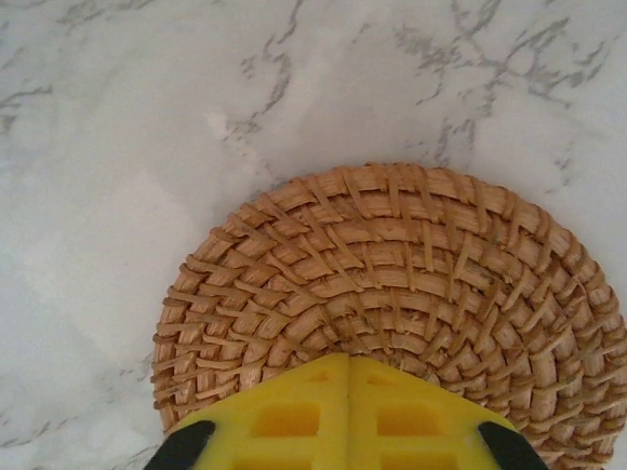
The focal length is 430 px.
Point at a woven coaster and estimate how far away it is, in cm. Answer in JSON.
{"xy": [424, 270], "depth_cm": 8.3}
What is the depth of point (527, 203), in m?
0.080
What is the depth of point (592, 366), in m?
0.090
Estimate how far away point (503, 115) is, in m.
0.082
